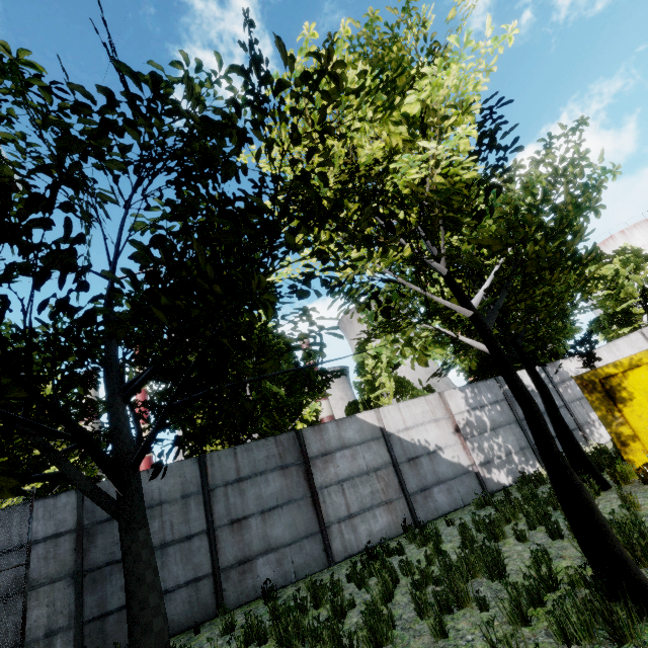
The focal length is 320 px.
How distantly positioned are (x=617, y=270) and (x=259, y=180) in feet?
67.5

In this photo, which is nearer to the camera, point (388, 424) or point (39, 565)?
point (39, 565)

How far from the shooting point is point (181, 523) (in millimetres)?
8383

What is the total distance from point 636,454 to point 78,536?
1389 cm

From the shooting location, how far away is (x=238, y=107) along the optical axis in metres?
2.94

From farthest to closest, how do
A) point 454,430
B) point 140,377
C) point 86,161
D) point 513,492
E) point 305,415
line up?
1. point 305,415
2. point 454,430
3. point 513,492
4. point 140,377
5. point 86,161

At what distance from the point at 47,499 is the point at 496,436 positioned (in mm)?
13991

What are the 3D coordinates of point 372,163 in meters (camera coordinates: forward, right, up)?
(3.73, 0.55, 1.85)

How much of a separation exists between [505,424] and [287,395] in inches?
352

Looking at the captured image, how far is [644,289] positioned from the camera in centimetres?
1612

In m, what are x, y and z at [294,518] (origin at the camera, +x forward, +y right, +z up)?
(9.13, -0.84, -5.49)

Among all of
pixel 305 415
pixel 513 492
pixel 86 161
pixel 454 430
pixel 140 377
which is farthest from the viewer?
pixel 305 415

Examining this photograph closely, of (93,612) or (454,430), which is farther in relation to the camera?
(454,430)

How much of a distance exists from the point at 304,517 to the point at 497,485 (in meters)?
6.95

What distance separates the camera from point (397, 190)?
13.4ft

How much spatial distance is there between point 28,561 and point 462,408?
13167mm

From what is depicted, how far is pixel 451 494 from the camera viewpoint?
10.7 m

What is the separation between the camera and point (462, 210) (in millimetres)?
3998

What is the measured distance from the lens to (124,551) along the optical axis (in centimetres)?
306

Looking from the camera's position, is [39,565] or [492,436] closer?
[39,565]

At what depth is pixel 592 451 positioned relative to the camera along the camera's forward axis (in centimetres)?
1162

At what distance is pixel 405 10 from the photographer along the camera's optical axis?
4117 mm

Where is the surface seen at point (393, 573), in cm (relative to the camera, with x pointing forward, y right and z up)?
(613, 131, -472)
